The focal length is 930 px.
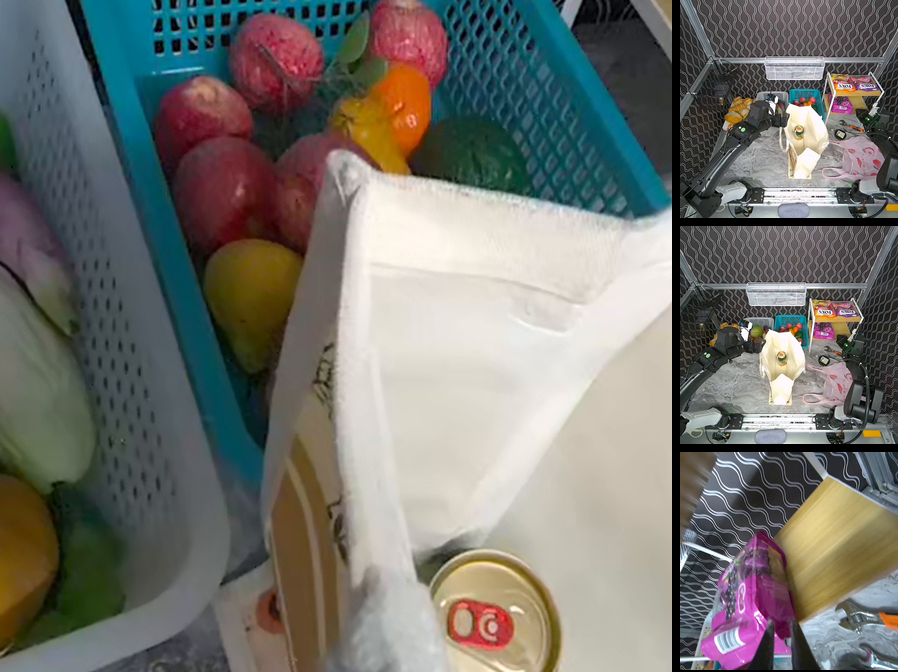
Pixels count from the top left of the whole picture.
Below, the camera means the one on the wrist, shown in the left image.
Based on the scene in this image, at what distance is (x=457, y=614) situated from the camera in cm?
33.9

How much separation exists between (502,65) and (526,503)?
295mm

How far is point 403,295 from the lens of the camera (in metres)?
0.222

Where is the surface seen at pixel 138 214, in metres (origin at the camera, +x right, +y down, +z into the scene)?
(-0.085, -0.051, 0.423)

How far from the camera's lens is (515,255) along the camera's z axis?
211 mm

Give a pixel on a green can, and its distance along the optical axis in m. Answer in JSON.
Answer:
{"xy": [496, 646], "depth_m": 0.336}

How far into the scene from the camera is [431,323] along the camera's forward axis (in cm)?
23.3

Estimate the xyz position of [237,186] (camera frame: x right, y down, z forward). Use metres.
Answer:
(-0.048, -0.073, 0.489)

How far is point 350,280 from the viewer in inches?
7.41

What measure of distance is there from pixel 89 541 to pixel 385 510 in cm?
26.5

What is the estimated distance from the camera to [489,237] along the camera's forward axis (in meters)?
0.206

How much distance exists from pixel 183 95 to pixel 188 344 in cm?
18.7

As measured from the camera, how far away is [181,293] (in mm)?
402

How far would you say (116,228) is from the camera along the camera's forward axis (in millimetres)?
414
